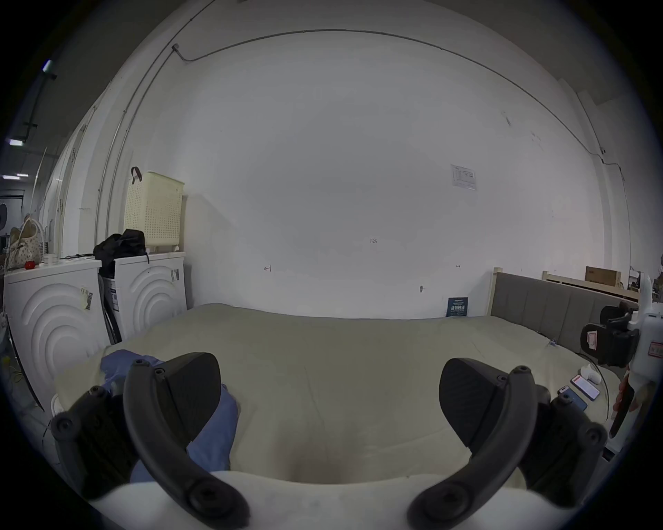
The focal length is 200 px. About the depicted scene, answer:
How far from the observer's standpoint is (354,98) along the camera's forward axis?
105.6cm

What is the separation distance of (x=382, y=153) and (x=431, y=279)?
2.865 ft

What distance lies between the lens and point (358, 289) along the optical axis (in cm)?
117.2

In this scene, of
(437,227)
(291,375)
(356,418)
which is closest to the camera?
(356,418)

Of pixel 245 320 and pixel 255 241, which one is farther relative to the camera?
pixel 255 241

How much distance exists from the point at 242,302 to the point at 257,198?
0.68 m

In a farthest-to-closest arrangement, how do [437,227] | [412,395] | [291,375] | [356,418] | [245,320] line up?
1. [437,227]
2. [245,320]
3. [291,375]
4. [412,395]
5. [356,418]

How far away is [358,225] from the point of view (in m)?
1.14

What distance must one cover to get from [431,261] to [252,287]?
1163 millimetres

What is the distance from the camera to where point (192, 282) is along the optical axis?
3.952 feet

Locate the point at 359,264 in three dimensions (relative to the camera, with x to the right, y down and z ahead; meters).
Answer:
(0.166, -0.008, 1.162)

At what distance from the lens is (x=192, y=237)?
1175mm

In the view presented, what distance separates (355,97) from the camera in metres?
1.05

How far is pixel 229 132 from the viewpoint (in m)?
1.10

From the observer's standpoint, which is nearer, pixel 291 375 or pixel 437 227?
pixel 291 375

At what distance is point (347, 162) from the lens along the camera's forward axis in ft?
3.63

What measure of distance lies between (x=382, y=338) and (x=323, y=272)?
0.52 m

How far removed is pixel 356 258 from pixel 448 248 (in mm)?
625

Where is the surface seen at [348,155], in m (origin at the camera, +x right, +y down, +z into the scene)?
(0.102, -0.697, 1.103)

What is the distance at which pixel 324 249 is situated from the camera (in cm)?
115.8

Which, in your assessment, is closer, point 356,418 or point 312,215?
point 356,418

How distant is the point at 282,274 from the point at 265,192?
1.740 ft

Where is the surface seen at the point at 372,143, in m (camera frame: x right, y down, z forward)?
(0.264, -0.797, 1.092)
